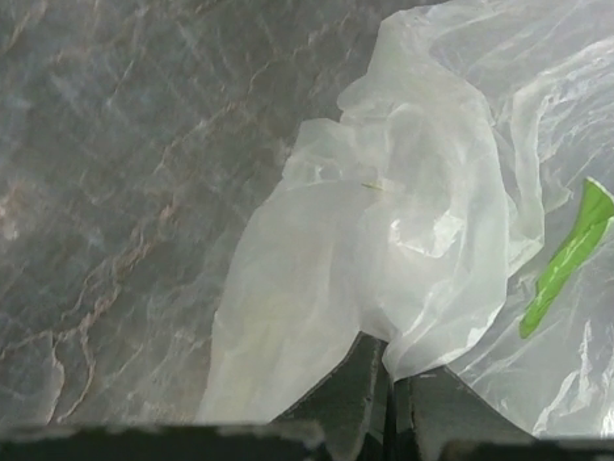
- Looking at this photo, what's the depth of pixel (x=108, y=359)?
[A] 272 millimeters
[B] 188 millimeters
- B
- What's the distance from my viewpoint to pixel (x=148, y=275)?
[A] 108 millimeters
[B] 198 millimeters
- B
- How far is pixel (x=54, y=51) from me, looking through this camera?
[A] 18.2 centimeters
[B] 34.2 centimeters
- A
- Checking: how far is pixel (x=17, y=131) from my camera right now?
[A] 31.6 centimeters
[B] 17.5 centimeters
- B
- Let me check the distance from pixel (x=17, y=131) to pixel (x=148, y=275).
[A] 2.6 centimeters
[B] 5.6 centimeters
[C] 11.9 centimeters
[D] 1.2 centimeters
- B
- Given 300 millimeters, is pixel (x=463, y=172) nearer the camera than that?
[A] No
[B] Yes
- B
